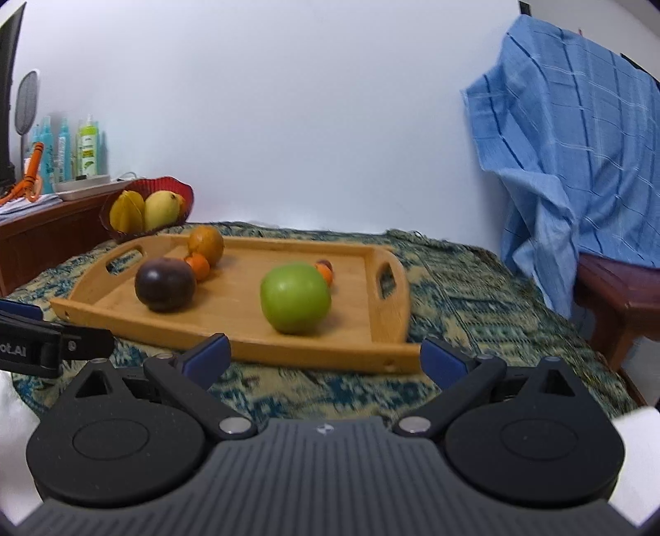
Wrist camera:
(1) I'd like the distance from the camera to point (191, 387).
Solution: roughly 6.9 centimeters
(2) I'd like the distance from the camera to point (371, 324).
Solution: roughly 27.8 centimeters
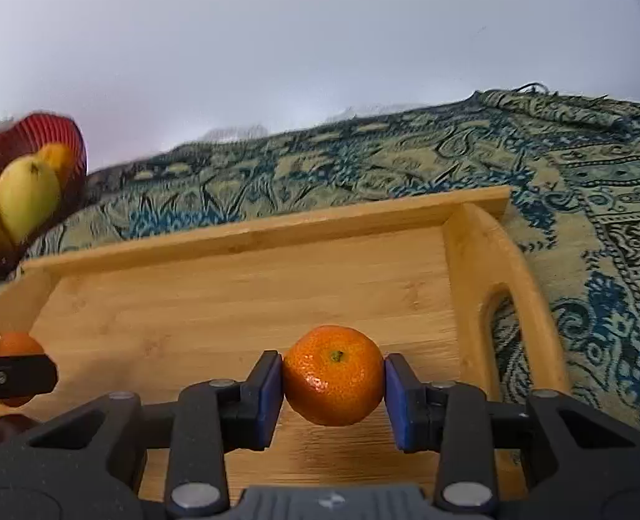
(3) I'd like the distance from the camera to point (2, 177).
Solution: roughly 39.9 centimeters
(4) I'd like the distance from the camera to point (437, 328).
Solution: roughly 21.8 centimeters
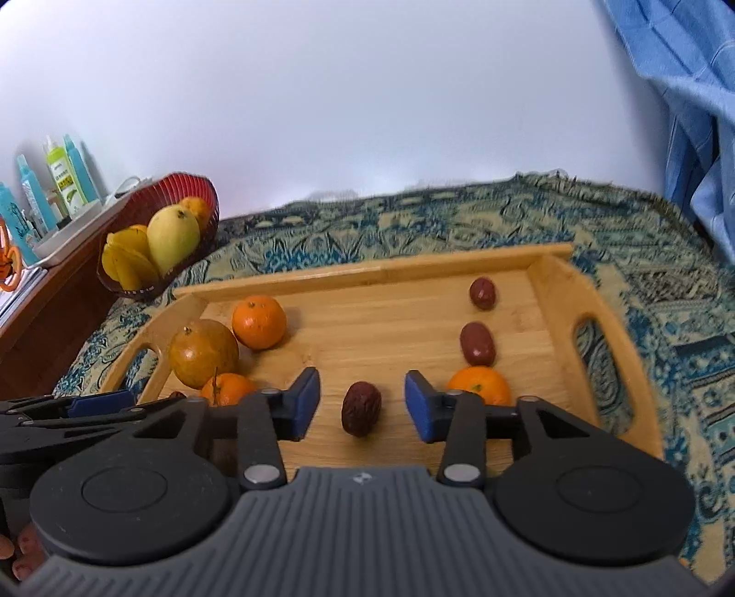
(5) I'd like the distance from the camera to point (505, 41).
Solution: roughly 37.8 centimeters
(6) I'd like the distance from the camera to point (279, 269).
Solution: roughly 35.8 centimeters
